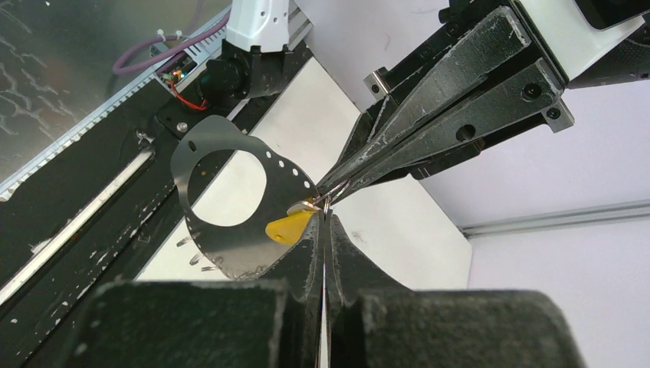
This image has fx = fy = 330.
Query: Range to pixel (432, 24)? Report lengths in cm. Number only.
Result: 61.2
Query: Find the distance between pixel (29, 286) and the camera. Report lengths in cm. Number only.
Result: 32.8
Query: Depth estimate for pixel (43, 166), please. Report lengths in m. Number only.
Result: 0.352
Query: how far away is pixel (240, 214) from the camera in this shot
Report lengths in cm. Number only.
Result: 49.9
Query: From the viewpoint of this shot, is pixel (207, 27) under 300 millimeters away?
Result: No
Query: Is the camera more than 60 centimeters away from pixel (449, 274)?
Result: Yes
